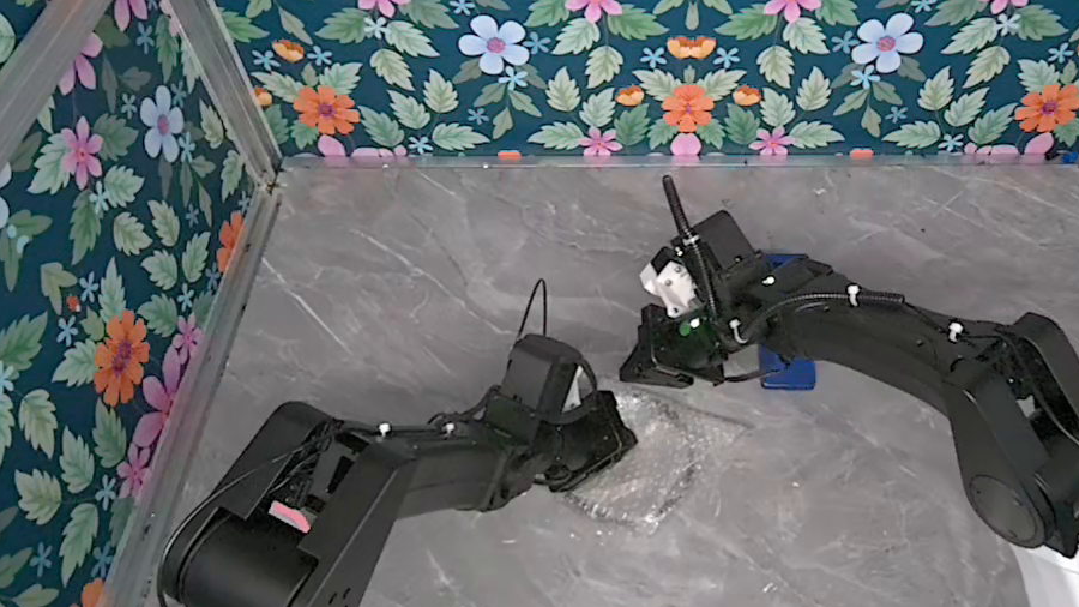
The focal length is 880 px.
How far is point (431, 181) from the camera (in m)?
1.211
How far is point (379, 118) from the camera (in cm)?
120.9
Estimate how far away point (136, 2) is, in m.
0.973
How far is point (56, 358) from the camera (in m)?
0.853
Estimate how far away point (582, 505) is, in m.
0.892
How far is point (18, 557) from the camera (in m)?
0.796
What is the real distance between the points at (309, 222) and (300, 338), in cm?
18.6
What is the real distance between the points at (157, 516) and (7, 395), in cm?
23.1
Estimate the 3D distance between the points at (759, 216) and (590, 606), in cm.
54.1
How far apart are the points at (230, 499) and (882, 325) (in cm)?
44.5
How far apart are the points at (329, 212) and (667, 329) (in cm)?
54.6
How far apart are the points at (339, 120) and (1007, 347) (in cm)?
94.0
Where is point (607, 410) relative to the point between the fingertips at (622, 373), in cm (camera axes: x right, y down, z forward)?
-1.3, 2.3, -8.8
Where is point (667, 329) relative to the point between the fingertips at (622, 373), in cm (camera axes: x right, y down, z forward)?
4.6, -5.5, -7.3
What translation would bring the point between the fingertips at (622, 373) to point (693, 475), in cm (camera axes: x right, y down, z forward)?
7.5, 10.3, -2.6
